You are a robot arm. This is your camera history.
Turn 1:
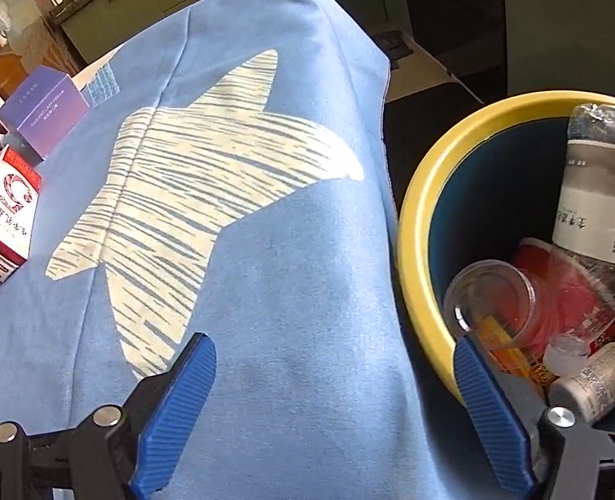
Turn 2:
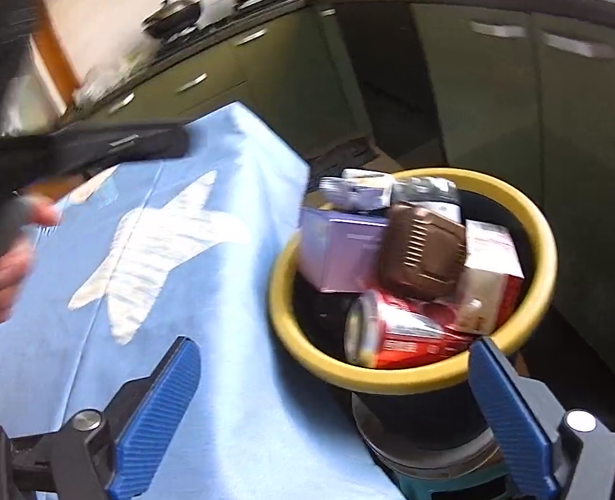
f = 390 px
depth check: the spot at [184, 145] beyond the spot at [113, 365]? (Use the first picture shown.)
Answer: Yes.
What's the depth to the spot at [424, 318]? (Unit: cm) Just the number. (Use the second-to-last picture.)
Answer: 16.2
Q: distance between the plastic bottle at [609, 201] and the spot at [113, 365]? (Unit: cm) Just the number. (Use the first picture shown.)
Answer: 27.6
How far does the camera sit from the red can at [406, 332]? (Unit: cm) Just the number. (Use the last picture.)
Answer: 23.9
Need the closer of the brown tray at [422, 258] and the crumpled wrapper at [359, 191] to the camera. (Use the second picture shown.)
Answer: brown tray
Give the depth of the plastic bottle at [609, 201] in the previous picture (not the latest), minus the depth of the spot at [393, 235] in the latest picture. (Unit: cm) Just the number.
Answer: -10.6
